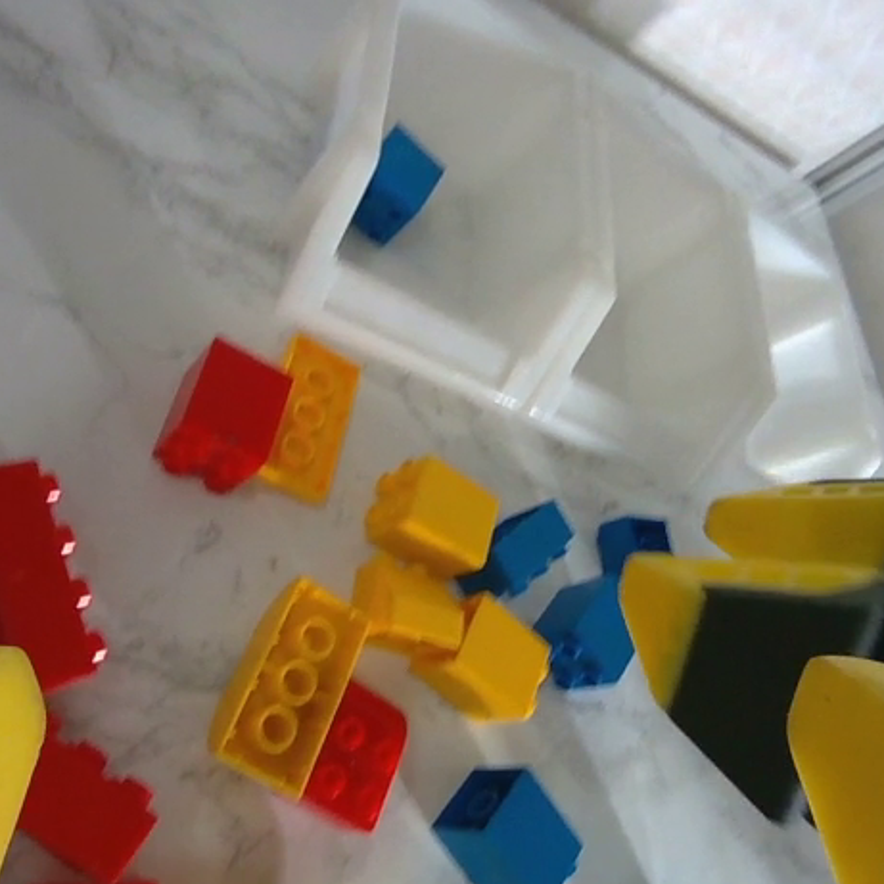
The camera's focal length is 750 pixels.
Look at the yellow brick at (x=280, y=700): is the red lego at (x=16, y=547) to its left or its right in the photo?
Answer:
left
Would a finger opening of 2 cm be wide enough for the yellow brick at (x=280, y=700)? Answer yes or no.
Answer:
No.
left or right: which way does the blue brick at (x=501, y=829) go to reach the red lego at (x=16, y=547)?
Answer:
left
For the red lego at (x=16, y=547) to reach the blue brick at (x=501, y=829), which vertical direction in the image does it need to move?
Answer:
down
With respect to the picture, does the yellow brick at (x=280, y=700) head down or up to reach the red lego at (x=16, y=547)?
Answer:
up
